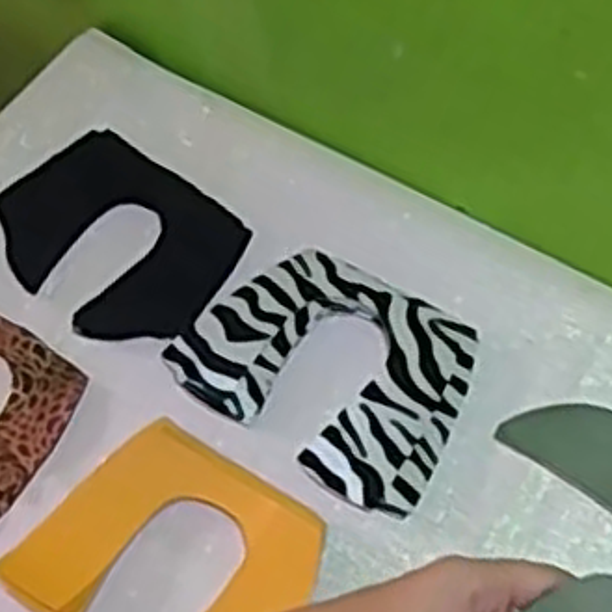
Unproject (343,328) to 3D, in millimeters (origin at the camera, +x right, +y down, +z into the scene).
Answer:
(22, 13, 704)

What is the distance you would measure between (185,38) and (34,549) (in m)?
0.371

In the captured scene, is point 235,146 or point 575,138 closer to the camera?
point 575,138

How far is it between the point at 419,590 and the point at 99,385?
0.331 meters

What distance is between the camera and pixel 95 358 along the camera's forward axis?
0.700 meters

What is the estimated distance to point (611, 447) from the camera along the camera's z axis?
2.208ft

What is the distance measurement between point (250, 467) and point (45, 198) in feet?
0.764

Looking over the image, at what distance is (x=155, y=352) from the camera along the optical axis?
2.285 feet

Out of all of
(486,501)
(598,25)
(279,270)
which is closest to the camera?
(598,25)

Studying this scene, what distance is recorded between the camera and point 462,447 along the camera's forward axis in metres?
0.668

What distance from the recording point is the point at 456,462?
0.664 m

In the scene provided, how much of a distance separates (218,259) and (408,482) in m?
0.188

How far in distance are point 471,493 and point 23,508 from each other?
9.90 inches

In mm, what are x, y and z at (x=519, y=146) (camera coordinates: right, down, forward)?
(124, -93, 687)

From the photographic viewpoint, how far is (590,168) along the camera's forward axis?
66.8 centimetres

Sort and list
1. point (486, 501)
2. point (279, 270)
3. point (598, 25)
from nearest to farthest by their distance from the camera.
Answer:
point (598, 25), point (486, 501), point (279, 270)

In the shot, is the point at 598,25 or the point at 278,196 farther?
the point at 278,196

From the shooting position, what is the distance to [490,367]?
69.3cm

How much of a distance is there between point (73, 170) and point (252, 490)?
0.257 metres

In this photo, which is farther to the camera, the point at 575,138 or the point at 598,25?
the point at 575,138

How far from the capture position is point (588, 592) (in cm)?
42.5

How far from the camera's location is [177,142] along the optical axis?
0.787 meters

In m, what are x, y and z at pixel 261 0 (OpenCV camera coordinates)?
(-0.028, -0.190, 0.727)
